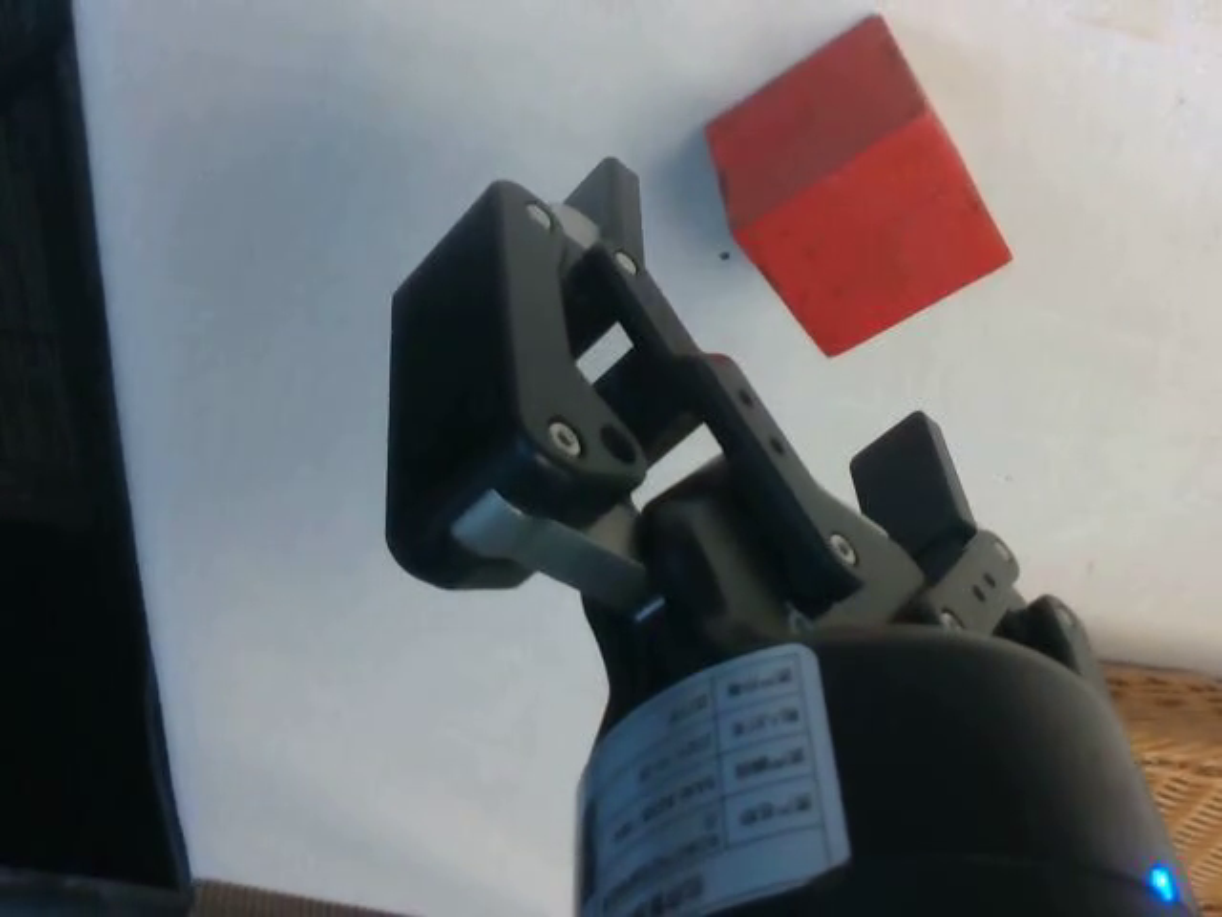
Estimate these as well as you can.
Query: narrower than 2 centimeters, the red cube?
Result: Nope
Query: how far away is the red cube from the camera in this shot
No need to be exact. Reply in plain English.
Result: Seen from the camera, the red cube lies at a depth of 26 centimeters.
